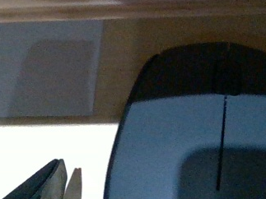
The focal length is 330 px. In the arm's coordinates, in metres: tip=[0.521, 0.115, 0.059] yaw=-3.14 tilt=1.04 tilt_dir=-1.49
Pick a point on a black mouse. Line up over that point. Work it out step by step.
Black mouse: pixel (217, 167)
Where the gripper would land: (189, 169)
Error right in the image ≈ 0.007 m
Error up in the image ≈ -0.005 m
Image right, in the arm's axes = (cos(yaw), sin(yaw)) = (cos(-3.14), sin(-3.14)) = (-1.000, -0.002)
Image up, in the arm's axes = (-sin(yaw), cos(yaw)) = (0.002, -1.000)
Move = error right × image right + error up × image up = 0.007 × (-1.000, -0.002) + (-0.005) × (0.002, -1.000) = (-0.007, 0.005) m
Goal = tip + move = (0.521, 0.115) + (-0.007, 0.005) = (0.514, 0.120) m
Distance to move = √((-0.007)² + 0.005²) = 0.009 m
Lined up before the move (within 0.02 m)? 0.009 < 0.02, so yes
